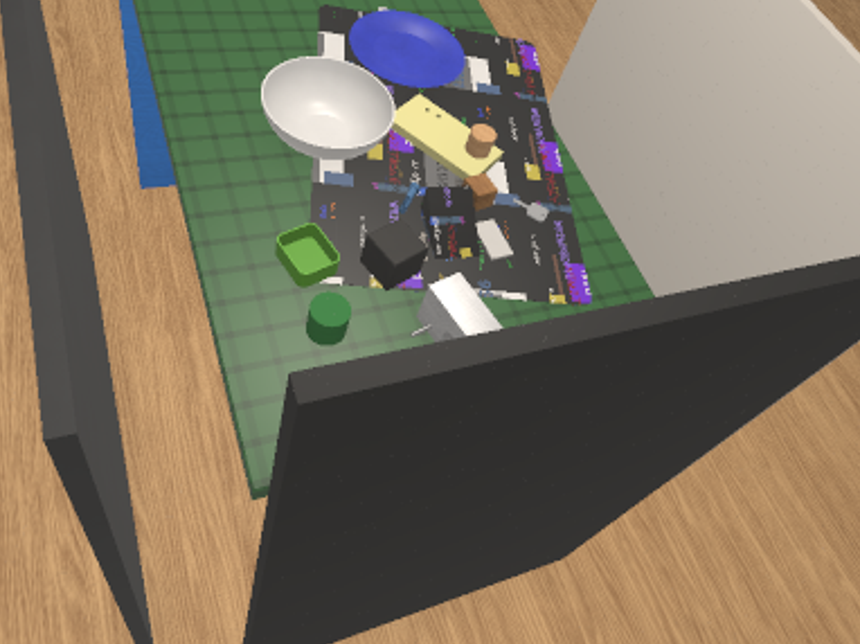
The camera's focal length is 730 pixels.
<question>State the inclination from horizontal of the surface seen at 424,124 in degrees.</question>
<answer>1</answer>
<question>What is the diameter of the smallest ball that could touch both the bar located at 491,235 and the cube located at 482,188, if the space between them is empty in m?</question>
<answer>0.021</answer>
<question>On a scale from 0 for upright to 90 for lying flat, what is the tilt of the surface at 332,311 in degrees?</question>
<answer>89</answer>
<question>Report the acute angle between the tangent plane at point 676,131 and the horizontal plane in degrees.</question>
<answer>90</answer>
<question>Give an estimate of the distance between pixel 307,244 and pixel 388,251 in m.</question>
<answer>0.113</answer>
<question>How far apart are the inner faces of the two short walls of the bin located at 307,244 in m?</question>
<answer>0.062</answer>
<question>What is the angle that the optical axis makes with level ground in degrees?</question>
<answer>55</answer>
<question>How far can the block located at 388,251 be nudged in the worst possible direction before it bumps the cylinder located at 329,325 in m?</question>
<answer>0.071</answer>
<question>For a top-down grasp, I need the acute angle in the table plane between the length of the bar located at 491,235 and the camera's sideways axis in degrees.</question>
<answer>66</answer>
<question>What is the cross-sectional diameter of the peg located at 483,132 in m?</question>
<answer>0.038</answer>
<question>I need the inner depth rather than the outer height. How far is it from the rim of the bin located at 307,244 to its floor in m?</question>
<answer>0.025</answer>
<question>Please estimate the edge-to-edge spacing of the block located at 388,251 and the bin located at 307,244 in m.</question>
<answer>0.032</answer>
